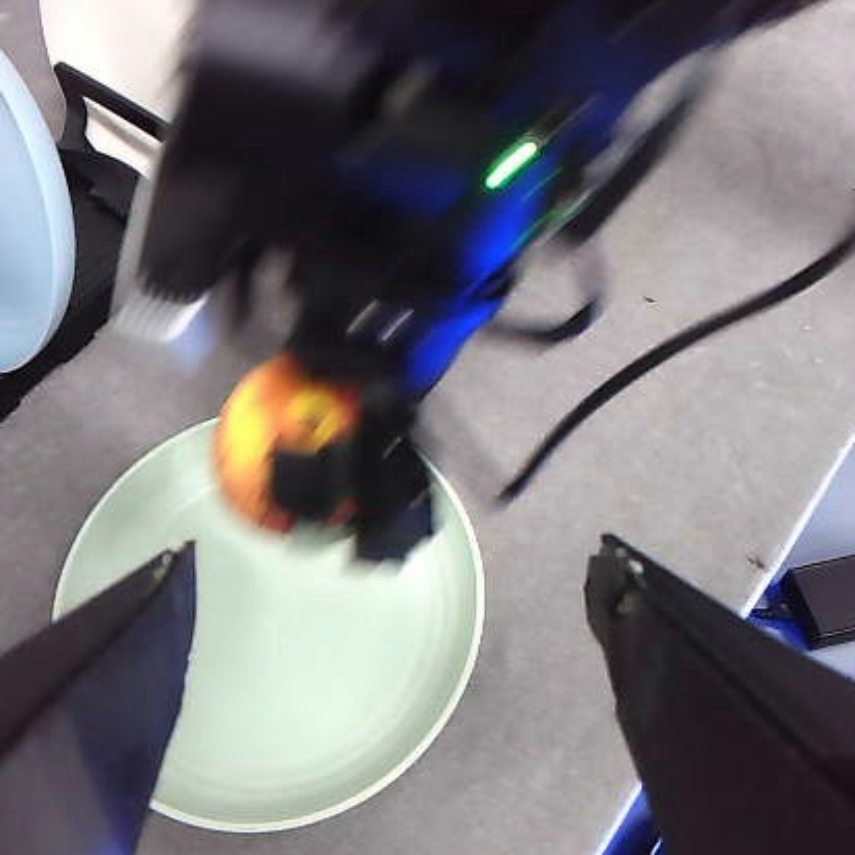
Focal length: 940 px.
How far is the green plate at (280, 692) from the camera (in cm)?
45.8
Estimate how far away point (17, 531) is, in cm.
49.3
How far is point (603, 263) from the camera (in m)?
0.557
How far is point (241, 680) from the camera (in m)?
0.438
